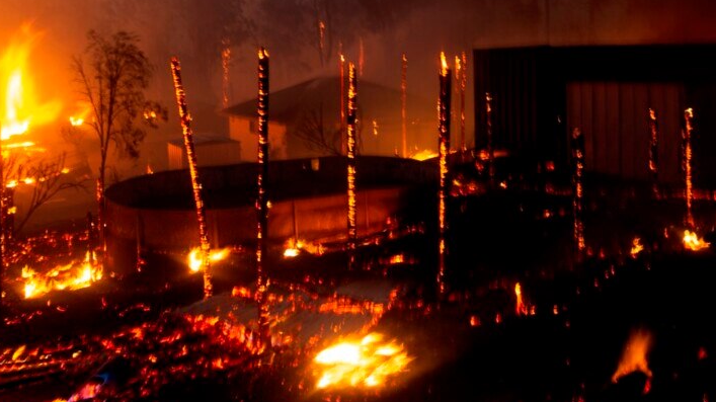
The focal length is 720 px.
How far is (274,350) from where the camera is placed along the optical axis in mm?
8753

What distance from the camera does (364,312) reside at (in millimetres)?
9940

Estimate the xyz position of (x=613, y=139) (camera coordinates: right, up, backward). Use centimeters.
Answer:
(551, 134, -1570)

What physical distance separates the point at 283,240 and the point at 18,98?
4836 cm

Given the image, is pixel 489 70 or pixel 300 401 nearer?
pixel 300 401

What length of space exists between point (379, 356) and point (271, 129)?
85.5ft

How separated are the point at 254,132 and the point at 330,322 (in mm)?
24773

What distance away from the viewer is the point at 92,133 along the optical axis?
144 ft

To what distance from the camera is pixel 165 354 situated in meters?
8.66

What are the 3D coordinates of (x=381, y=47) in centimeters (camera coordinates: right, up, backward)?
(160, 1066, -4980)

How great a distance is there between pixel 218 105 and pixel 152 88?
34.0 ft

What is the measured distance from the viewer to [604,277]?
7.64 m

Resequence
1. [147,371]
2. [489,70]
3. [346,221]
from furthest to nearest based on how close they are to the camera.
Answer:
[489,70] > [346,221] > [147,371]

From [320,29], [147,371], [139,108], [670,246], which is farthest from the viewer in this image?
[320,29]

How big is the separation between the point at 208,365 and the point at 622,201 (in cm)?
882

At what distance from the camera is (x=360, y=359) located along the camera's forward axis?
313 inches

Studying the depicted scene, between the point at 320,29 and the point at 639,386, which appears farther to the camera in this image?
the point at 320,29

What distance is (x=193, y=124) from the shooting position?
47631 millimetres

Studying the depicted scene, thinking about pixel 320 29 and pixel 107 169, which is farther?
pixel 320 29

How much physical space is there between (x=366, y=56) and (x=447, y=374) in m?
45.9

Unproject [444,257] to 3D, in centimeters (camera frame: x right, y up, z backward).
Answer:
(135, -89, -1144)

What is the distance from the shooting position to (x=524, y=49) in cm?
1713

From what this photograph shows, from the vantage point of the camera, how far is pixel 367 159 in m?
17.5
